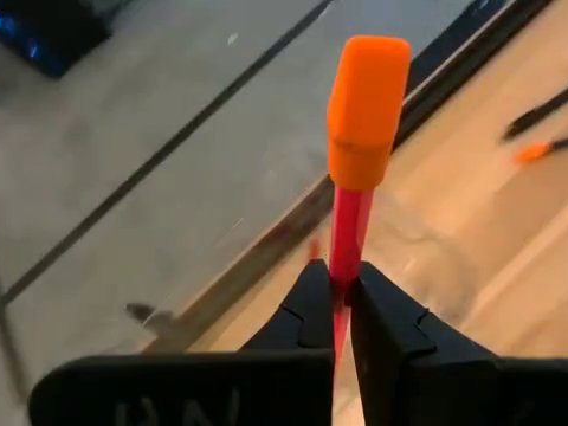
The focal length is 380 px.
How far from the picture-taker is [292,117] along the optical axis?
5.374 ft

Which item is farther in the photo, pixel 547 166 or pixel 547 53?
pixel 547 53

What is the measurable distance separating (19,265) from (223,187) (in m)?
1.029

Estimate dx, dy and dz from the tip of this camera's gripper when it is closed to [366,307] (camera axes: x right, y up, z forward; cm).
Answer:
(-0.1, 0.1, -3.1)

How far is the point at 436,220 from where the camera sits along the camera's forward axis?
0.331 m

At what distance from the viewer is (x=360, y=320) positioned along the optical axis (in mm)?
83

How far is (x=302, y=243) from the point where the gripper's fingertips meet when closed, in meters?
0.262

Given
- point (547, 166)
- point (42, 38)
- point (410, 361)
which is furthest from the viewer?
point (42, 38)

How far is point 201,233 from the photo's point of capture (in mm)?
1522

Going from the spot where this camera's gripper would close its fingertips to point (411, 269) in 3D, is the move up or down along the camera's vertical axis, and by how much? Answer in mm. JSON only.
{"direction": "down", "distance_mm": 28}

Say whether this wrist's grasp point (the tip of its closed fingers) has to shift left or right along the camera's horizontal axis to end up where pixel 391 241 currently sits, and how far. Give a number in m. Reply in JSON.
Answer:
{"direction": "right", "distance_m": 0.078}

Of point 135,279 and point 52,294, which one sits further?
point 52,294

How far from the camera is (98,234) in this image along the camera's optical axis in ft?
5.630

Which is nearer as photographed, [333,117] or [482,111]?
[333,117]

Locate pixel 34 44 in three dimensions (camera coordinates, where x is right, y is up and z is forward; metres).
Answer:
(-1.438, 0.977, 2.316)

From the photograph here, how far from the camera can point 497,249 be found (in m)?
0.302

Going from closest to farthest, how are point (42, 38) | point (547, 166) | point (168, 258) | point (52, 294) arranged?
point (547, 166)
point (168, 258)
point (52, 294)
point (42, 38)

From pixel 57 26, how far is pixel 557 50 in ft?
8.853

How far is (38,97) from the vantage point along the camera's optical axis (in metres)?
2.433

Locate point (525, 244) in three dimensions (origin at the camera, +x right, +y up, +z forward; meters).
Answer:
(0.196, -0.025, 0.295)

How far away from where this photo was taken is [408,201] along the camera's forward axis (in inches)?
13.68

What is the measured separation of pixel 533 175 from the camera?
315 millimetres

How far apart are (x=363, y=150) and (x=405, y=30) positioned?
183.0 centimetres

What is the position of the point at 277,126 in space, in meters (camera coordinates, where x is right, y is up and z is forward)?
(-0.025, 0.371, 1.646)

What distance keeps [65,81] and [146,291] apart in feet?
5.394

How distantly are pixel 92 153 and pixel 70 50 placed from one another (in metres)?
0.895

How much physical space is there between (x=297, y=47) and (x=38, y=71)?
1.796 m
